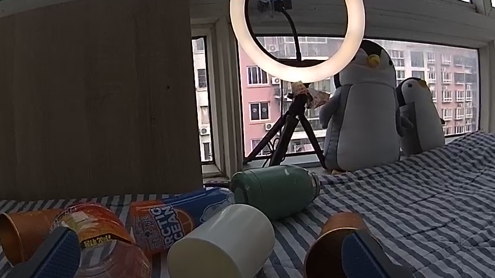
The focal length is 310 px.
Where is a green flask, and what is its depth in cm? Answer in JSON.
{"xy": [279, 191], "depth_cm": 40.2}
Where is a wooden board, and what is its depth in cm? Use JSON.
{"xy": [76, 99], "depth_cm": 55.7}
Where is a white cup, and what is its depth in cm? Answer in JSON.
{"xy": [214, 262], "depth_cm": 23.5}
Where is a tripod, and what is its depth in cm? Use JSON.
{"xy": [297, 113], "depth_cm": 58.5}
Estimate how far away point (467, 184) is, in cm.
41.4
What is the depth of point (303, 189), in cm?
41.5
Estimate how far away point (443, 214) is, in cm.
33.7
